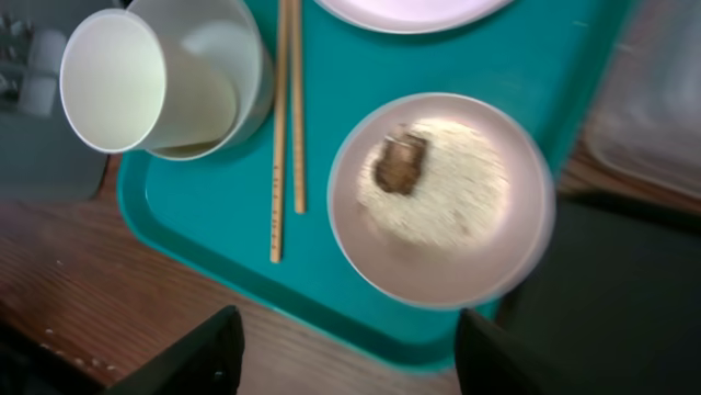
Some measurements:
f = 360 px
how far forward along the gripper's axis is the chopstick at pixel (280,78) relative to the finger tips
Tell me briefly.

The chopstick at pixel (280,78) is 19.9 cm ahead.

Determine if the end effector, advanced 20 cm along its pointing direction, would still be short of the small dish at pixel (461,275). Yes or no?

No.

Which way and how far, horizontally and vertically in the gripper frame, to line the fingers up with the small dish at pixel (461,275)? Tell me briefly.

The gripper should go 7.1 cm right and 6.6 cm down.

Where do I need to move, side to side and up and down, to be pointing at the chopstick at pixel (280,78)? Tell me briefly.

Move the gripper 5.0 cm left and 4.2 cm up.

